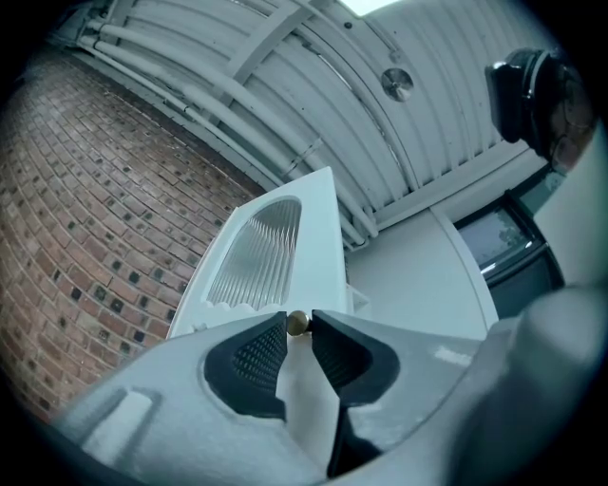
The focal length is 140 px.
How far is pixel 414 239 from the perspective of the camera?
118.1 cm

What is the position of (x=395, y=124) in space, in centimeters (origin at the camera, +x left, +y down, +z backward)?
(-76.7, -94.5, -86.1)

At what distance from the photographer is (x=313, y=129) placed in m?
1.013

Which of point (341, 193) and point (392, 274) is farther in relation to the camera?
point (392, 274)

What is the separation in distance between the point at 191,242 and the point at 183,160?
20.67 inches

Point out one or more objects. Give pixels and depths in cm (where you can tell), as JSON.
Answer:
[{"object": "small brass knob", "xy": [296, 322], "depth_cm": 10.7}, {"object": "door", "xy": [286, 248]}]

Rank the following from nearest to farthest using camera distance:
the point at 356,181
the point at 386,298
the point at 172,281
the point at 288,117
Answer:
the point at 172,281, the point at 288,117, the point at 386,298, the point at 356,181

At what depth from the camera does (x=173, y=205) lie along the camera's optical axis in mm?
531

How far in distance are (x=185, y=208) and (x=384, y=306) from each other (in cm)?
156.7

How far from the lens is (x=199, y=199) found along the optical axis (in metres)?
0.648

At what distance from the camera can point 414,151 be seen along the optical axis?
986mm

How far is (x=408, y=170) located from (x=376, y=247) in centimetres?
85.6

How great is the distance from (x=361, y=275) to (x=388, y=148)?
1258 millimetres

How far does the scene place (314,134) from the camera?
3.413 feet

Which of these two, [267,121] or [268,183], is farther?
[268,183]

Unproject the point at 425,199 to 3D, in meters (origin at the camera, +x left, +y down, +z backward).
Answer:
(-1.230, -0.403, -1.150)

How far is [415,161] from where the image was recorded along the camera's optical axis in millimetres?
1058

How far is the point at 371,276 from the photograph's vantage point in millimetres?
1332
